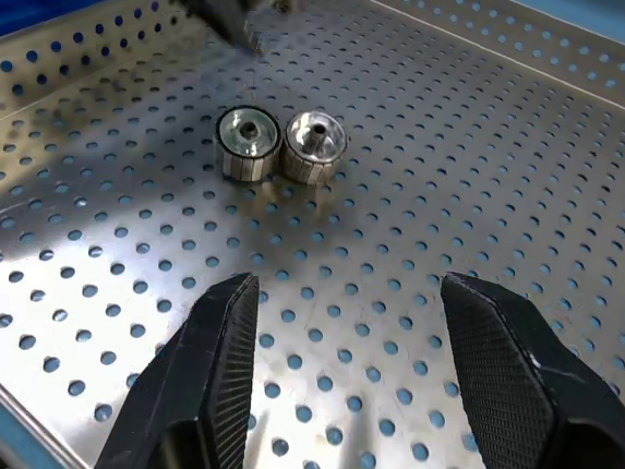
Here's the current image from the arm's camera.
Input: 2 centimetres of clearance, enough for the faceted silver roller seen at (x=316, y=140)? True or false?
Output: False.
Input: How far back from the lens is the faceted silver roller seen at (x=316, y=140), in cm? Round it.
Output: Its depth is about 23 centimetres.
